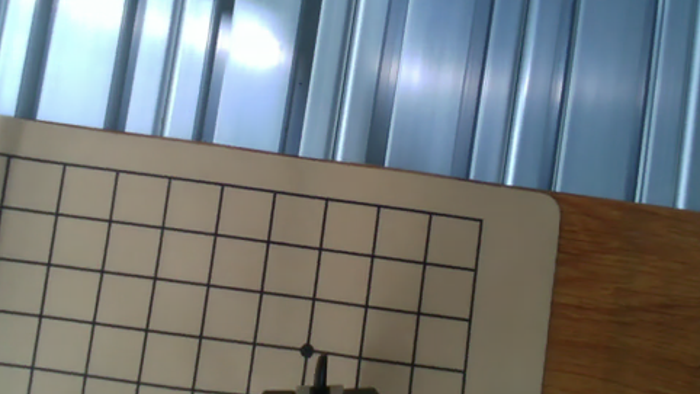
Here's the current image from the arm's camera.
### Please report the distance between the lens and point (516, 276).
~29.9 centimetres.

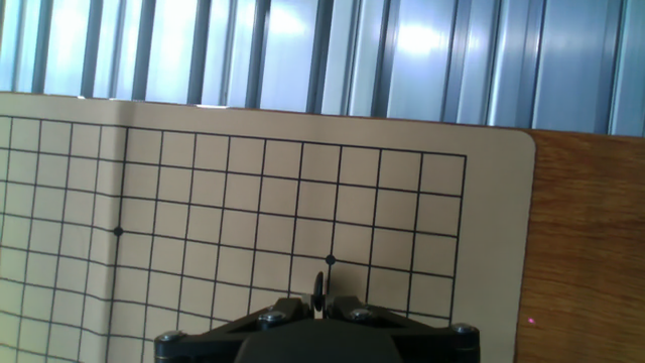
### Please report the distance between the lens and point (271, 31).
~28.7 centimetres.

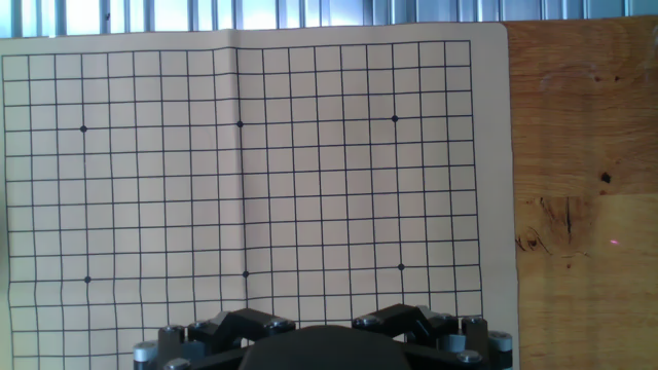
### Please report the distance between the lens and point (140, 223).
~42.1 centimetres.

